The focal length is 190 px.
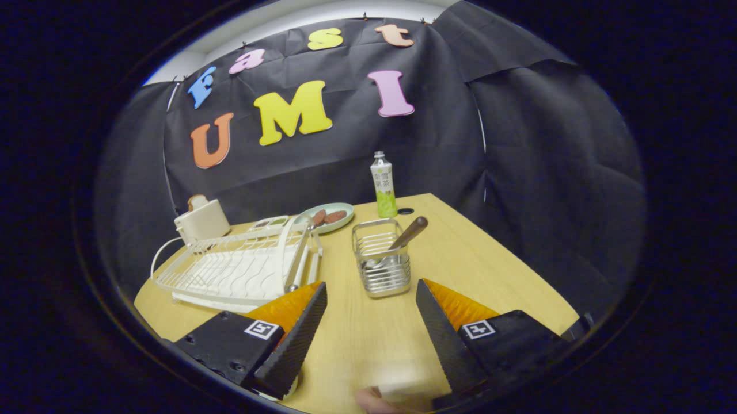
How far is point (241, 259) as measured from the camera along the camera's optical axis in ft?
1.169

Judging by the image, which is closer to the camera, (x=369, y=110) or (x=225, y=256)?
(x=225, y=256)

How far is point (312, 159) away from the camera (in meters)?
0.702

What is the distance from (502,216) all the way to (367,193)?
645mm

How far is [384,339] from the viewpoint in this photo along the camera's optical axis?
167 millimetres

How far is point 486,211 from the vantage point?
844mm

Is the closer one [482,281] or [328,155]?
[482,281]

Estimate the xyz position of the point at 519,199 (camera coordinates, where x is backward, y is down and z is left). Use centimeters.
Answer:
(-59.5, -6.3, -61.0)

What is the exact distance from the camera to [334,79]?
585 mm

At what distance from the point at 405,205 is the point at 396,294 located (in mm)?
405

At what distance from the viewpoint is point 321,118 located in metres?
0.648

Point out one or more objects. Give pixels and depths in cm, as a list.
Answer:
- counter (489, 270): 24.4 cm
- printed label (382, 183): 48.4 cm

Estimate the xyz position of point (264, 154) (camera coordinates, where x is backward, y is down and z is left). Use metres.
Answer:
(-0.660, -0.283, 0.469)

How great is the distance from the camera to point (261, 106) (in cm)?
57.5

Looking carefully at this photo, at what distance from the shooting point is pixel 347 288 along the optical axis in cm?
27.0

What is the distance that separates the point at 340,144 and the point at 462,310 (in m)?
0.744

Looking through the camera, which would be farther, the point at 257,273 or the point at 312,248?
the point at 312,248

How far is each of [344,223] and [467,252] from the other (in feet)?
1.080
